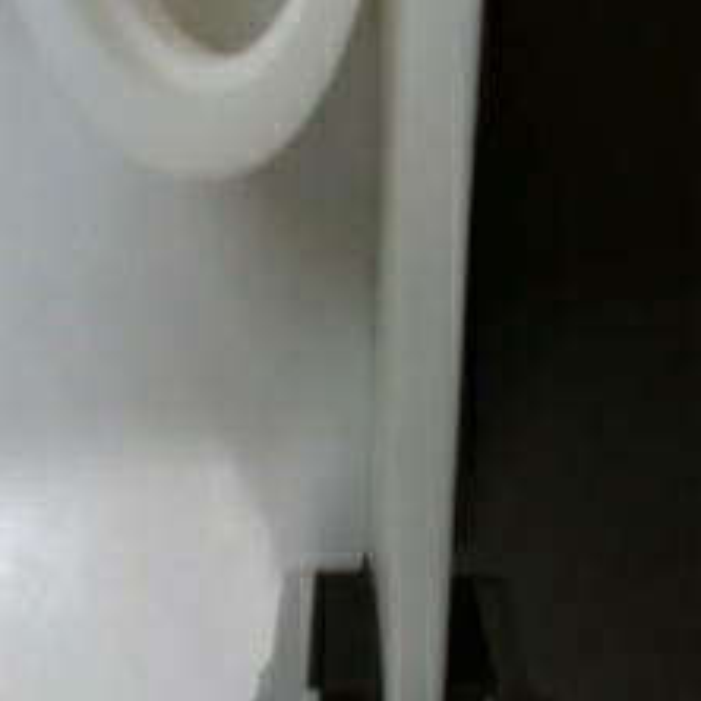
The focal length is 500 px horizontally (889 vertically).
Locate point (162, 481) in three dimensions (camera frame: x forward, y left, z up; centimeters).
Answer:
(7.5, 2.8, -1.1)

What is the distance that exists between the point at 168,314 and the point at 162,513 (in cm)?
1.8

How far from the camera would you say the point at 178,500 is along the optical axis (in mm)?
76

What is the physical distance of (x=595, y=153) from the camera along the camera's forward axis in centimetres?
8.0

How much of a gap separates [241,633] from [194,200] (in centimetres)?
3.9

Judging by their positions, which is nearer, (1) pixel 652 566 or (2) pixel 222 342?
(2) pixel 222 342

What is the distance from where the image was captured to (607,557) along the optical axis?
9.6 centimetres

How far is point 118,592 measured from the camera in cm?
7.8

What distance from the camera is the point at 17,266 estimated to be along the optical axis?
6.8cm

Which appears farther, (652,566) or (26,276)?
(652,566)

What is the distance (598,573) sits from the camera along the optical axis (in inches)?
3.79

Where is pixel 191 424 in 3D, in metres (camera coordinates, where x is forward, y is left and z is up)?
(0.074, 0.023, -0.006)

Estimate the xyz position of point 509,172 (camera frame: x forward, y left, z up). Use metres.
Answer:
(0.080, -0.026, 0.016)

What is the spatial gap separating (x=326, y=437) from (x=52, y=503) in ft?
0.134

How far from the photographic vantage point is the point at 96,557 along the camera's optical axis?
0.077 meters

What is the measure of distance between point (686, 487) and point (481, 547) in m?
0.039

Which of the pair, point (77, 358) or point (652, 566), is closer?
point (77, 358)

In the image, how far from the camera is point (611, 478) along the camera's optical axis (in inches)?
3.64

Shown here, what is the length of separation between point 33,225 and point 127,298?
1.3 cm

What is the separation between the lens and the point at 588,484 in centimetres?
9.2
